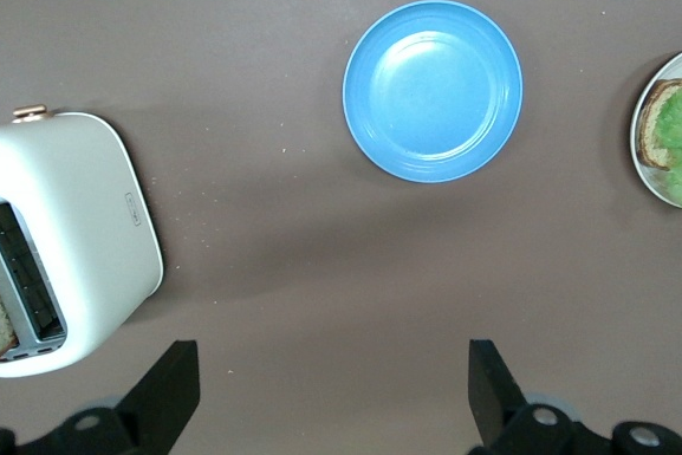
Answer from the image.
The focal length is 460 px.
tool tip to the toaster, distance please
Report lengths in inches.
Answer: 13.2
Should the TCP slide left or right to align with the blue plate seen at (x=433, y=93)?
Answer: right
